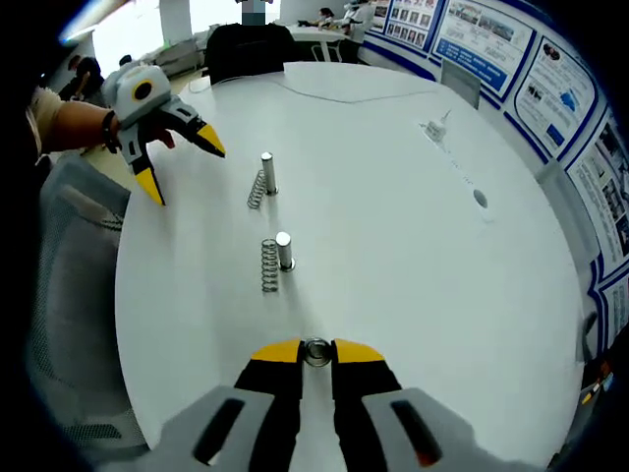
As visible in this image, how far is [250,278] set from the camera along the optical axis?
0.196 m

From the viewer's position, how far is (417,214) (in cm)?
25.2

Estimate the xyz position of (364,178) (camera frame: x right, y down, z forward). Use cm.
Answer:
(6.2, -9.0, 26.9)

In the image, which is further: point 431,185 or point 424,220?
point 431,185

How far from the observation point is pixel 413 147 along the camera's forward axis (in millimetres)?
322

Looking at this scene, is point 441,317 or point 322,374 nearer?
point 322,374

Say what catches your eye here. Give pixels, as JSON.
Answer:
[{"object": "mesh chair", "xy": [70, 255]}]

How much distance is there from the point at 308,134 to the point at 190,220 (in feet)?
0.727

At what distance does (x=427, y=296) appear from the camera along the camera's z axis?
0.669ft

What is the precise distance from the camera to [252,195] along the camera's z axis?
0.765 feet

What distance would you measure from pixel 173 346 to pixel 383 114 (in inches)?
20.59

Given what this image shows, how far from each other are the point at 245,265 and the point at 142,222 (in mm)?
176

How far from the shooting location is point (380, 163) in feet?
0.945

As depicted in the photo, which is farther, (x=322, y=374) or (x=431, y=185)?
(x=431, y=185)

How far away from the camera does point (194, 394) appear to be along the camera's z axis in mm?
135

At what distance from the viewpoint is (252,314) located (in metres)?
0.181

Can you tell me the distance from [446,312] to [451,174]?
0.249m

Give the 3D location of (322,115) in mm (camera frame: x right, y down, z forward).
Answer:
(8, -241, 337)
